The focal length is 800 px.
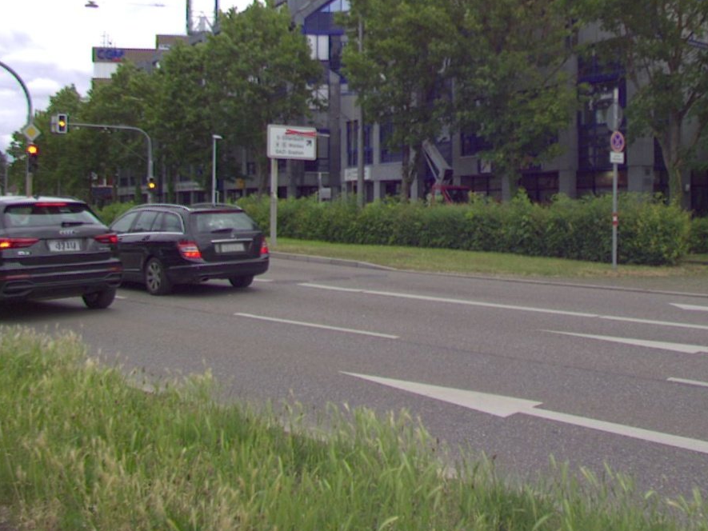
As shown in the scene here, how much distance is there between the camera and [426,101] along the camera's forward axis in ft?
120

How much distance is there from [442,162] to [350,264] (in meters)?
21.1

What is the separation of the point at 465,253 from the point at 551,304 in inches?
419

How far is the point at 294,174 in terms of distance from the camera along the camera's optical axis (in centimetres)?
5601

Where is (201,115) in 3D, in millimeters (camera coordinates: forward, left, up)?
(50501, 9484, 9148)

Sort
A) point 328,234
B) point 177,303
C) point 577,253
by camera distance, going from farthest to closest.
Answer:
point 328,234 > point 577,253 > point 177,303

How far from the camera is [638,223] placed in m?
17.9

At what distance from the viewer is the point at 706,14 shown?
889 inches

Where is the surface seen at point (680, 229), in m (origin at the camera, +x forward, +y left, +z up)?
(17.69, -7.48, 0.78)

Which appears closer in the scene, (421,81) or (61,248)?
(61,248)

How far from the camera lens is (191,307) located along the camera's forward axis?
11575mm

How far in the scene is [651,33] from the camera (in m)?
24.7

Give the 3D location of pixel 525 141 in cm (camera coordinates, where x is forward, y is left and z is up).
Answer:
(2844, -626, 439)

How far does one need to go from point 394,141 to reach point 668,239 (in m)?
23.8

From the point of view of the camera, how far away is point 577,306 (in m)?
11.3

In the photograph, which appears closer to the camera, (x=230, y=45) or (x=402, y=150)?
(x=402, y=150)

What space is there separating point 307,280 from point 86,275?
5.59 metres

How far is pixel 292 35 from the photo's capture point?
49948mm

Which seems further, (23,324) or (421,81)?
(421,81)

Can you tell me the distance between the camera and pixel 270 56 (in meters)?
46.3

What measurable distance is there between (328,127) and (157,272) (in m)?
44.0

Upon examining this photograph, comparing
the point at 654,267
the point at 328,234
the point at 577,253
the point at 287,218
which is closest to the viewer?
the point at 654,267

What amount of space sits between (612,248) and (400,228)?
9.00 metres
